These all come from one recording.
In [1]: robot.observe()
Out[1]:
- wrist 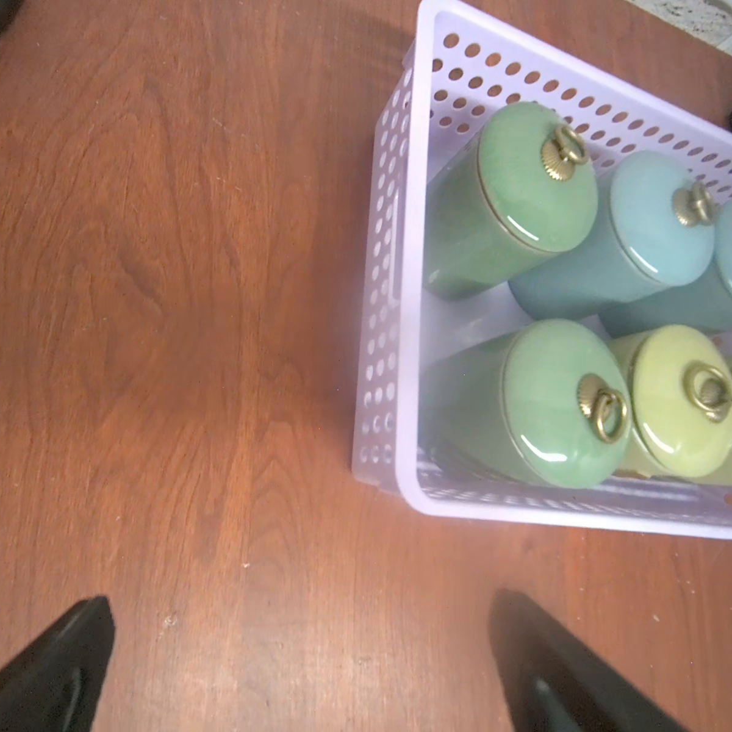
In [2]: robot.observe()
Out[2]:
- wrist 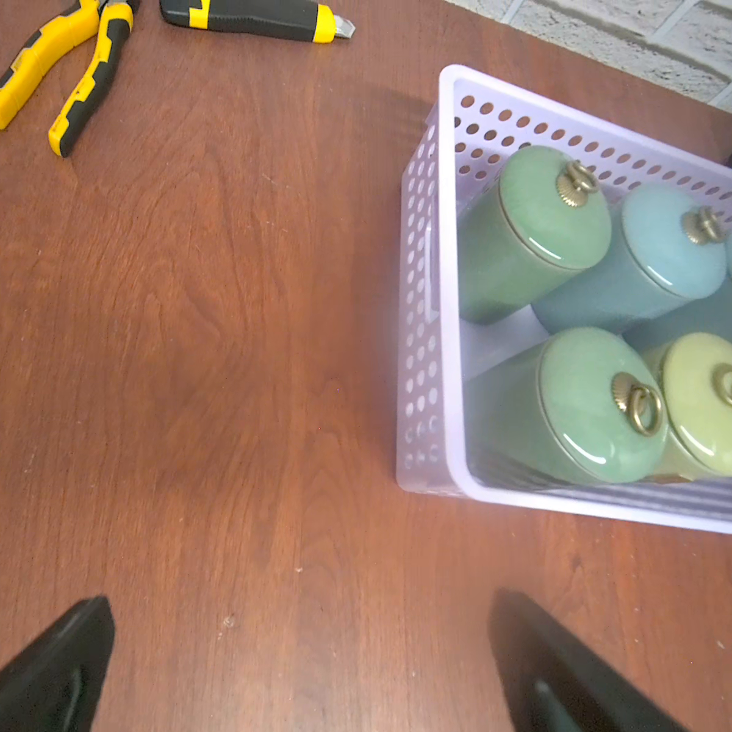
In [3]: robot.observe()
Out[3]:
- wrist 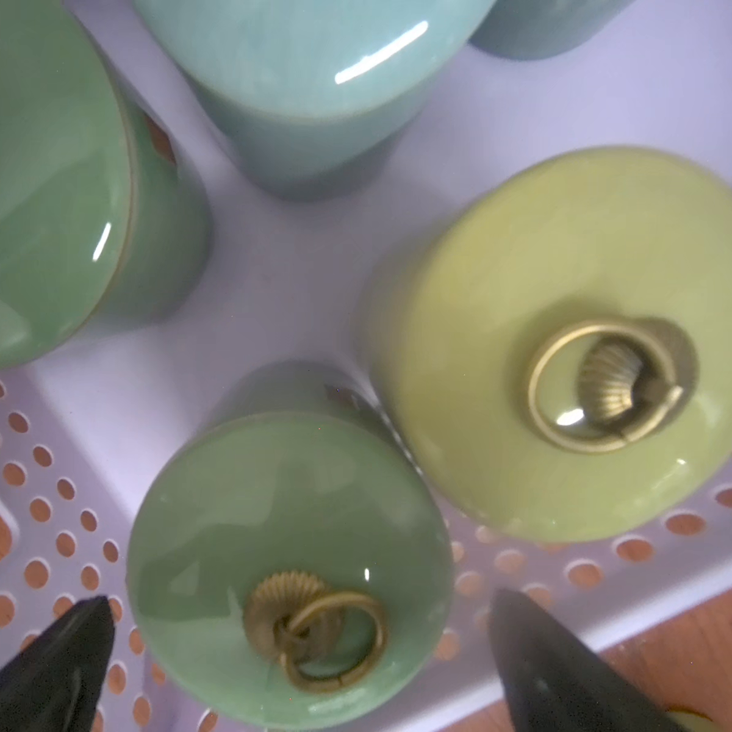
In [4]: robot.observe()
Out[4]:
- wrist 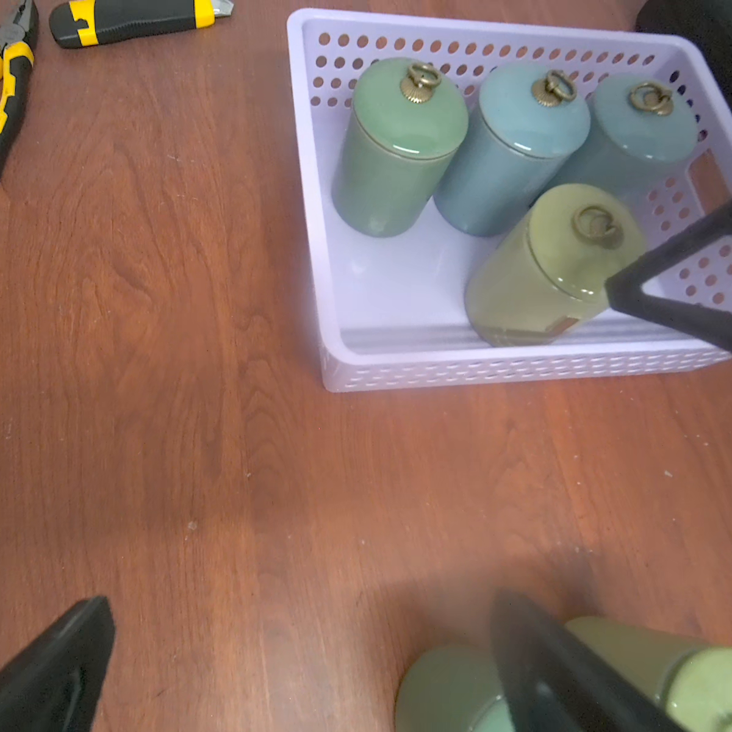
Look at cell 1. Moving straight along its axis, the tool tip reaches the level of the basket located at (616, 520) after 3.5 in.
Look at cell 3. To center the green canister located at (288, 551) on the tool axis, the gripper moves 0.2 in to the left and 0.6 in up.
